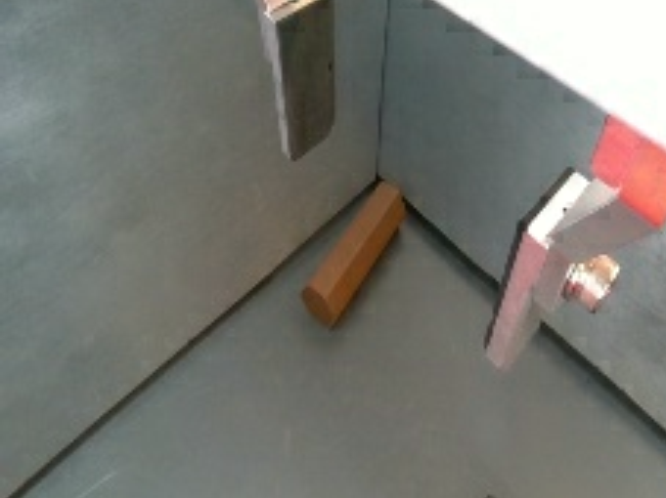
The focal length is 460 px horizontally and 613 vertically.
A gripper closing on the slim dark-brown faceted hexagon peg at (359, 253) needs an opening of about 3.2 cm.
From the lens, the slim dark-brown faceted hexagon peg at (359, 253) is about 34.2 cm away.
